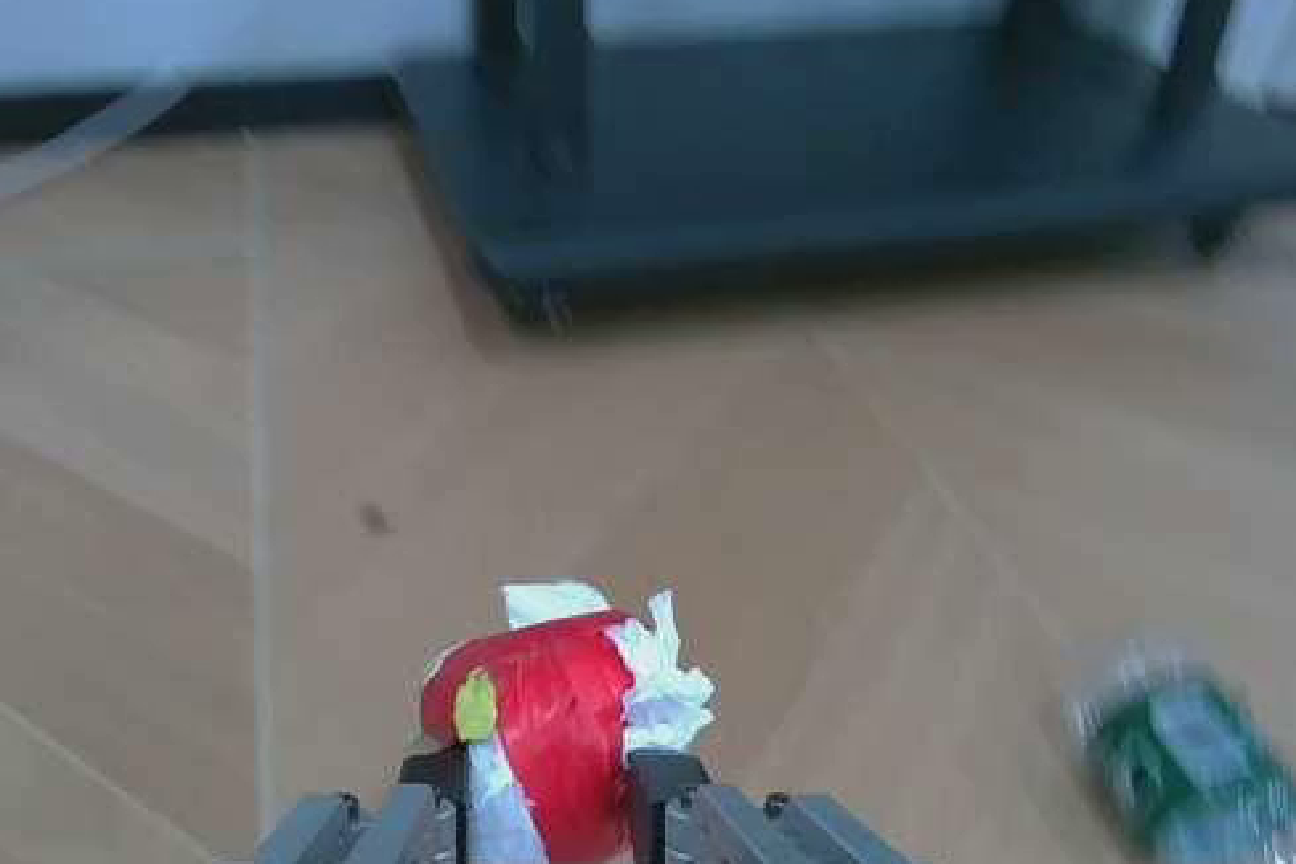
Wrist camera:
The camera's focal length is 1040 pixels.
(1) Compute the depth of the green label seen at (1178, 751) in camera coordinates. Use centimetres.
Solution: 39.7 cm.
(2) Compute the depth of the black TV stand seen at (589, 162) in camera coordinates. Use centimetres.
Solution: 75.0 cm.
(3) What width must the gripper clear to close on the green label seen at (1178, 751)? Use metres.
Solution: 0.059 m.
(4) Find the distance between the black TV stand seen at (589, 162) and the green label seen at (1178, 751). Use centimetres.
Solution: 53.9 cm.
